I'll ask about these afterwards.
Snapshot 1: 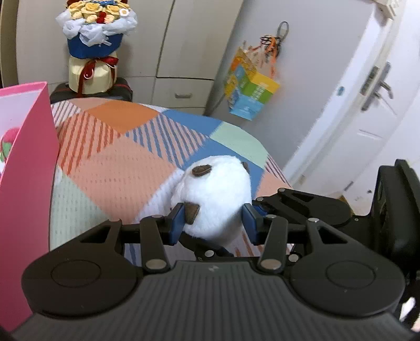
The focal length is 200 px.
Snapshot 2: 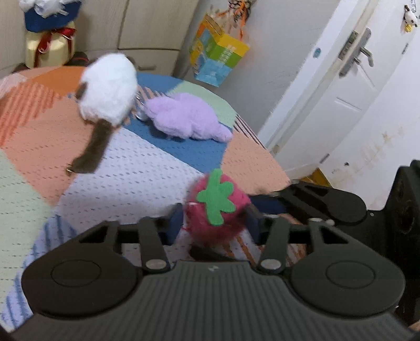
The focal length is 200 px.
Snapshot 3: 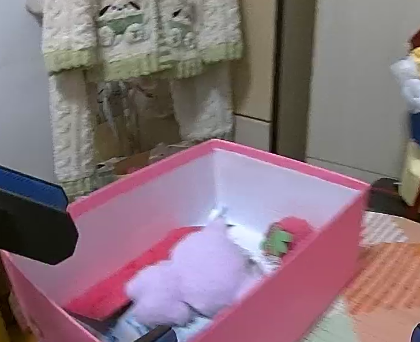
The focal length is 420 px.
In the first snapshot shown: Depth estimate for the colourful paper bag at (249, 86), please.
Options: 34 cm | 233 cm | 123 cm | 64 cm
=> 64 cm
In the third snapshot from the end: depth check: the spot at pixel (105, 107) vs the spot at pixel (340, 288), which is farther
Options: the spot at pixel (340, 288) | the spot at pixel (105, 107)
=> the spot at pixel (105, 107)
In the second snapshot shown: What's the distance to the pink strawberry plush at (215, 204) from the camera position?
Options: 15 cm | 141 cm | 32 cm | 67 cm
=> 15 cm
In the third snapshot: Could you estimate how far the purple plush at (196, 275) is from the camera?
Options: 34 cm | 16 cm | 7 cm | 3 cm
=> 34 cm
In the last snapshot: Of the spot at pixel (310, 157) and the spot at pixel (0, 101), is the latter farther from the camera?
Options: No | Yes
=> Yes
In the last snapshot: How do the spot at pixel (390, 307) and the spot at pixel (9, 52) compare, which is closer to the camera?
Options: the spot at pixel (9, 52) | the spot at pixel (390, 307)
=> the spot at pixel (390, 307)
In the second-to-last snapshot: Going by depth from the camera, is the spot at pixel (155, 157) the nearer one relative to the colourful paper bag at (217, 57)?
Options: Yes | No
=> Yes
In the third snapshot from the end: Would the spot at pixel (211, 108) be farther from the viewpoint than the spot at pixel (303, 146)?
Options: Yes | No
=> Yes
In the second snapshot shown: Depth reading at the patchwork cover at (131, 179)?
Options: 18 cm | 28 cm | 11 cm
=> 18 cm
